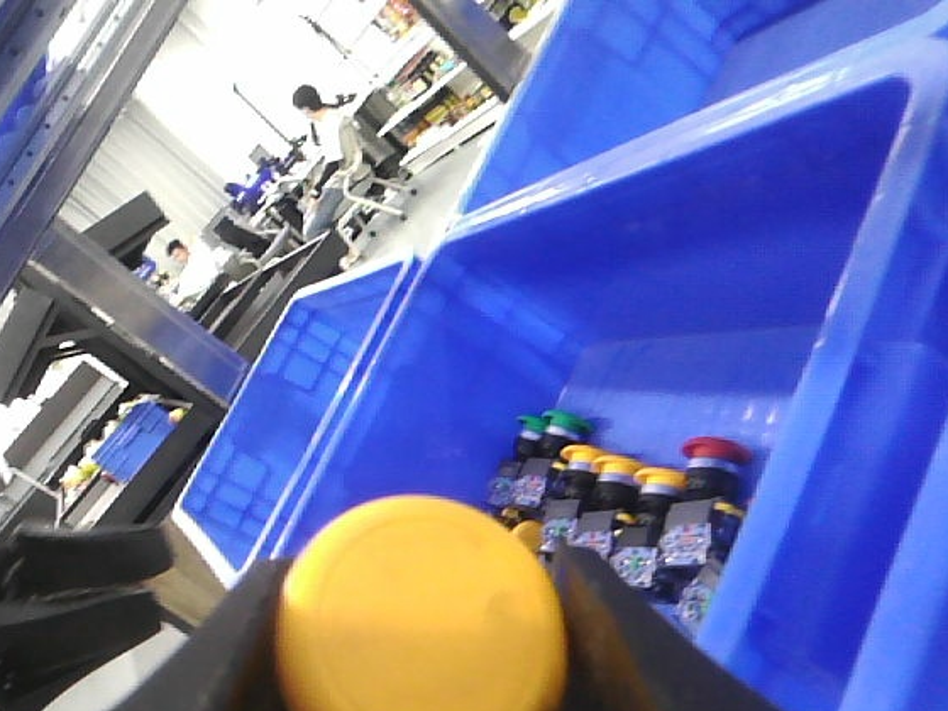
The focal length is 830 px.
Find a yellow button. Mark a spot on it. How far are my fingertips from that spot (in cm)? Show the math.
Where the fingertips would meet: at (429, 615), depth ≈ 11.7 cm
Yellow button: at (422, 644), depth ≈ 10.2 cm
Ahead = object depth − fingertip depth = 10.2 − 11.7 = -1.5 cm
Right of the fingertips ≈ -0.1 cm
Down from the fingertips ≈ -0.1 cm
Straight-line distance = √(ahead² + right² + down²) = √((-1.5)² + (-0.1)² + (-0.1)²) = 1.5 cm
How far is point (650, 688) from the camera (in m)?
0.08
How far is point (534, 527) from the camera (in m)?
0.59
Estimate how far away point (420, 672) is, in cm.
10.0
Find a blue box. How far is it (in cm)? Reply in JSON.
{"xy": [302, 373], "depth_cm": 107.6}
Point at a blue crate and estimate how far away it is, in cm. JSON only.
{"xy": [735, 275], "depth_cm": 48.6}
